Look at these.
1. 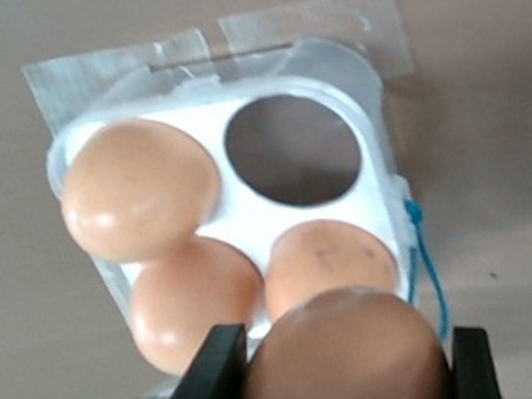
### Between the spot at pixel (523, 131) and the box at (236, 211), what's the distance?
9 cm

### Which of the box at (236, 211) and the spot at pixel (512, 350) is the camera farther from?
the spot at pixel (512, 350)

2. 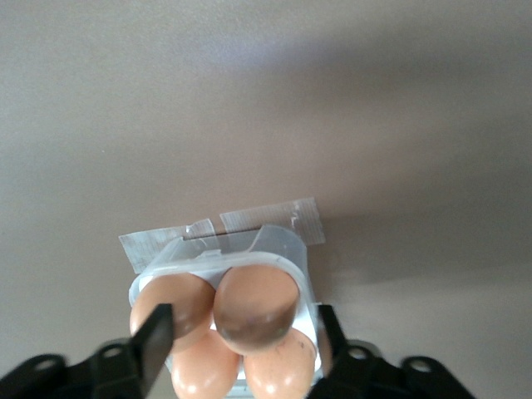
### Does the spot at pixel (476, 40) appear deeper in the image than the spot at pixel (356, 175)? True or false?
false

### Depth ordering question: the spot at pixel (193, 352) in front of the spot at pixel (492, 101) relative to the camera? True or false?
false

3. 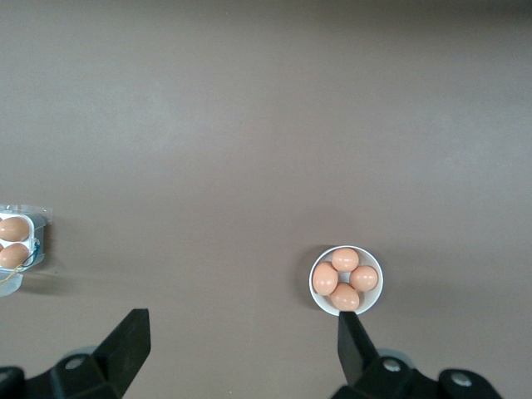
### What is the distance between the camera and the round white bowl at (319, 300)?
53 cm

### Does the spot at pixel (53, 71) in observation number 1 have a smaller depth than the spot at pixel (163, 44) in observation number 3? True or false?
true

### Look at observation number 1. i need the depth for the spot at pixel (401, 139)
24 cm

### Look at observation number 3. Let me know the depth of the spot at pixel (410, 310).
57 cm

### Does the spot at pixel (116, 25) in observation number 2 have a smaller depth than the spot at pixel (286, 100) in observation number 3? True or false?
true

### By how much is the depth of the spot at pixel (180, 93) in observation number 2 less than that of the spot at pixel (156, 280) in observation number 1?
7 cm

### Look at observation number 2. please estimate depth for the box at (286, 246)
17 cm

